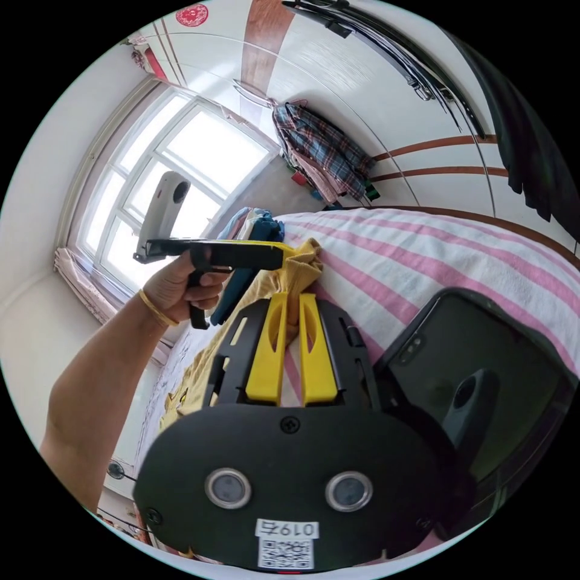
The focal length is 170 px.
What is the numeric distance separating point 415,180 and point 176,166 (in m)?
3.02

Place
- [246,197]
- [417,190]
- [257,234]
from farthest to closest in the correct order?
[246,197], [417,190], [257,234]

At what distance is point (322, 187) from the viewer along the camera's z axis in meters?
1.22

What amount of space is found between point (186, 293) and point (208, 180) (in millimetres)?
2753

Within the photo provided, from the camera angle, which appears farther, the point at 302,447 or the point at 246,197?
the point at 246,197

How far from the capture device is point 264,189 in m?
1.97

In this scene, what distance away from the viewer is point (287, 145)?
3.257 feet

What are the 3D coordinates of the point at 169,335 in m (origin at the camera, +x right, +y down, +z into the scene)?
(-2.108, 0.674, 2.368)

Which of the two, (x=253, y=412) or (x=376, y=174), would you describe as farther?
(x=376, y=174)

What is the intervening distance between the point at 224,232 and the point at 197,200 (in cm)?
117.9

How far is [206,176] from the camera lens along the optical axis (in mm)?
1976

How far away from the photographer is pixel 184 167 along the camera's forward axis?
71.25 inches

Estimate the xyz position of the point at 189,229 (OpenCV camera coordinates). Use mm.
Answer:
(-1627, -1029, 2231)

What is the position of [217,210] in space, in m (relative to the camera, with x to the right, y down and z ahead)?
(-1.145, -1.269, 2.200)

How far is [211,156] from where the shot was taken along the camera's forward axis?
186.3 centimetres

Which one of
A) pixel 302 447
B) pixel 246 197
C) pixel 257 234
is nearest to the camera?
pixel 302 447

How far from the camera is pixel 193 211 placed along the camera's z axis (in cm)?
213.2

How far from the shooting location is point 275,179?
194.8 cm

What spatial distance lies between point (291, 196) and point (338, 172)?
1.27 meters

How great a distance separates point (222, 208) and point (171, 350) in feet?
7.83

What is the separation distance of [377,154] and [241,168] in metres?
2.08

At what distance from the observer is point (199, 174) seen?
6.347 feet

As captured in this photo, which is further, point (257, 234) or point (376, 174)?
point (376, 174)
